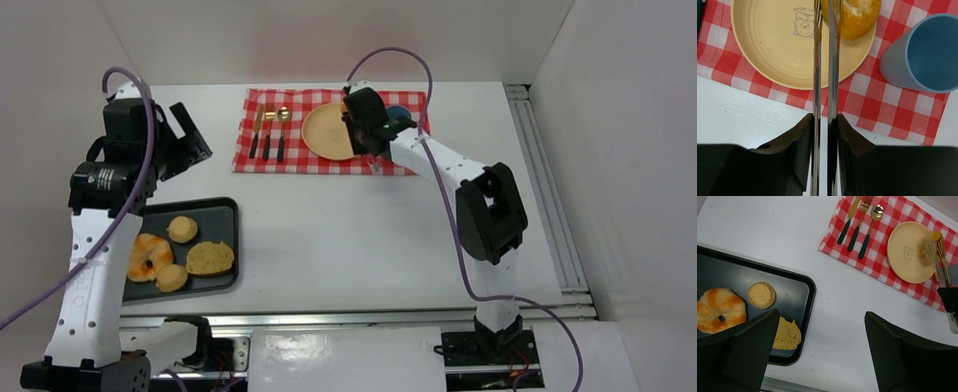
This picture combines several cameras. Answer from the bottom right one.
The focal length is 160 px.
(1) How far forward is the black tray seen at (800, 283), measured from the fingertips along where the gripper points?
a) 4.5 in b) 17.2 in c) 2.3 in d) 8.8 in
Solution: d
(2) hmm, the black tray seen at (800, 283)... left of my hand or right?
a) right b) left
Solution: b
